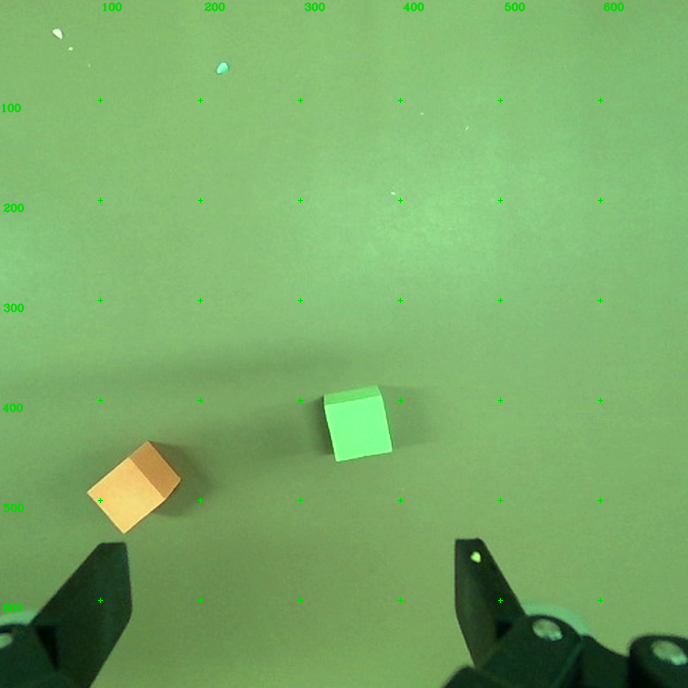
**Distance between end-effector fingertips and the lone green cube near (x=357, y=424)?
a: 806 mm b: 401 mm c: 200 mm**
b: 401 mm

